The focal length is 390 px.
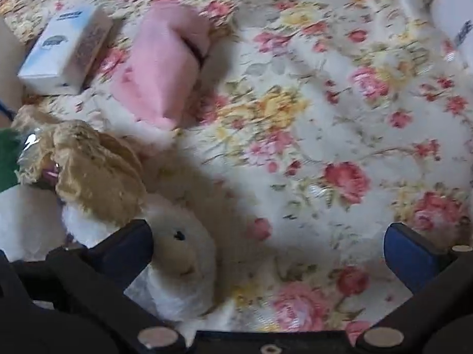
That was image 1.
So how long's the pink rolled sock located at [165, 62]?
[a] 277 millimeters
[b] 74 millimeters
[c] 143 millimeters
b
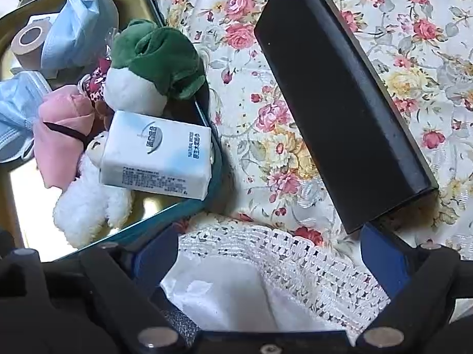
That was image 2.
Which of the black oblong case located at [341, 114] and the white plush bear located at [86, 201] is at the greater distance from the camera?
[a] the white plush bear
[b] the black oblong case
a
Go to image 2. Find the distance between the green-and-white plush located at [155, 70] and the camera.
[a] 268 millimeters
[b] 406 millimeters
a
